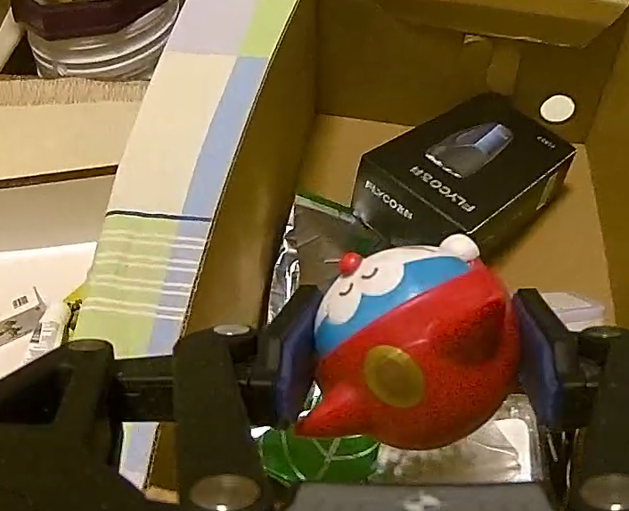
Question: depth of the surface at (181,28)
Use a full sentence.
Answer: The camera sees the surface at (181,28) at a depth of 0.558 m.

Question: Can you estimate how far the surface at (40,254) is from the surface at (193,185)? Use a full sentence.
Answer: The actual distance between the surface at (193,185) and the surface at (40,254) is close to 0.373 m.

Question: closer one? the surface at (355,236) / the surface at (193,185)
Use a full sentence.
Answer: Depth-wise, of the surface at (355,236) and the surface at (193,185), the nearer is the surface at (355,236).

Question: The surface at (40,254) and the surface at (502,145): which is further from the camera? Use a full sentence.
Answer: When the surface at (40,254) and the surface at (502,145) are compared by camera distance, the farther is the surface at (40,254).

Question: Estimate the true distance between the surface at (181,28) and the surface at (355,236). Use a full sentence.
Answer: Between the surface at (181,28) and the surface at (355,236), the distance is 0.303 m.

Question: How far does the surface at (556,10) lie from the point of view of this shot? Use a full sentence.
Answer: From where the picture was taken, the surface at (556,10) is about 0.377 m away.

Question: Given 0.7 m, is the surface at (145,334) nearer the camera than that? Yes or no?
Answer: Yes.

